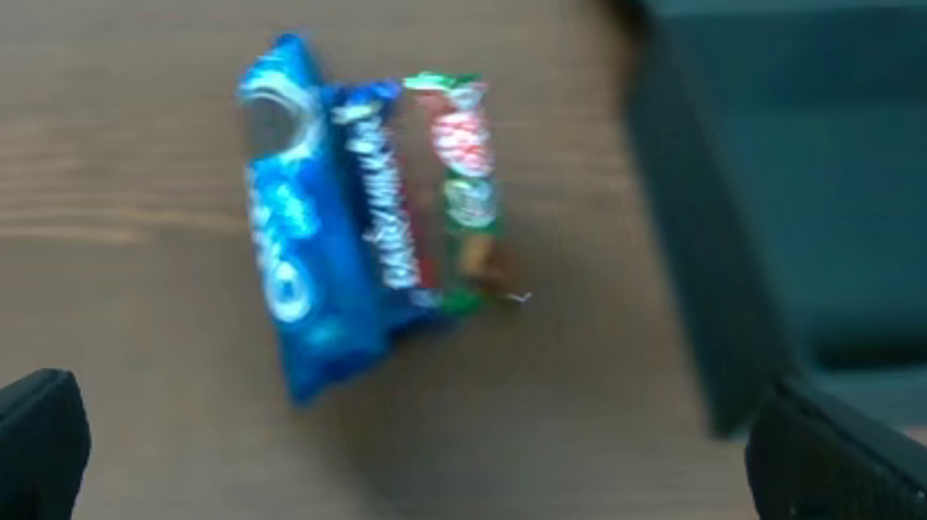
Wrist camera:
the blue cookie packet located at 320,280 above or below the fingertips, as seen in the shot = above
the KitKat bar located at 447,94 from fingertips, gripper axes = 1.9 cm right / 7.1 cm down / 29.5 cm forward
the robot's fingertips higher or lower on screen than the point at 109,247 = lower
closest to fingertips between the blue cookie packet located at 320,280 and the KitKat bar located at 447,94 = blue cookie packet
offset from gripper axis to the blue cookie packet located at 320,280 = 3.8 cm left / 10.5 cm down
